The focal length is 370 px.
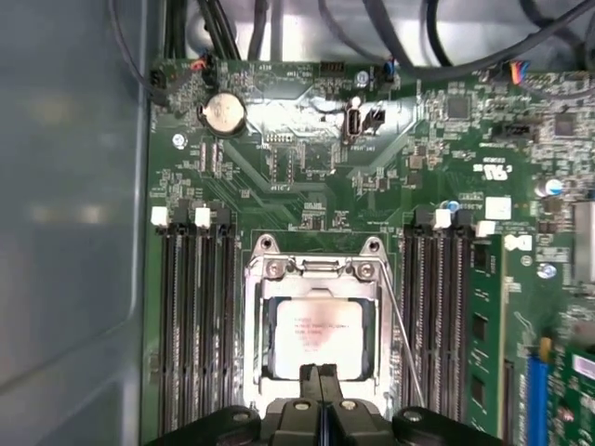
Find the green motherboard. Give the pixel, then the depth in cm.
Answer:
(307,167), 19.5 cm

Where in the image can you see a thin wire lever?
(408, 351)

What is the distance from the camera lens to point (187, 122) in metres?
0.194

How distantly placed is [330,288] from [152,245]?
9.4 cm

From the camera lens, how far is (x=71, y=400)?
0.439 ft

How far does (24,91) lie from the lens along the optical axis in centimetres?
10.8

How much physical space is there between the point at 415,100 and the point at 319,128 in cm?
5.4

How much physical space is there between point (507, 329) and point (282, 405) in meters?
0.144

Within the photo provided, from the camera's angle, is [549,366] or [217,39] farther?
[217,39]

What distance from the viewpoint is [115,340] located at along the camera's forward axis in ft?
0.549

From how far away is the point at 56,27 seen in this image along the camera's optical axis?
0.400 ft

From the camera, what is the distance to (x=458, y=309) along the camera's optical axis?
190 millimetres

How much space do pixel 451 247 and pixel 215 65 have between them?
15.4 cm

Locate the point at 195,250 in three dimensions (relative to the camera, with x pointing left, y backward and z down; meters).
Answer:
(0.051, -0.188, 0.011)

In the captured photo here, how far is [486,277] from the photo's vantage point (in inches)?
6.83

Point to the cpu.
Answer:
(316, 337)

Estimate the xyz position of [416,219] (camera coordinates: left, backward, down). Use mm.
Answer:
(-58, -177, -4)

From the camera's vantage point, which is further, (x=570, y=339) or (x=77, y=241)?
(x=570, y=339)

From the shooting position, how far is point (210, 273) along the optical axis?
0.622 ft
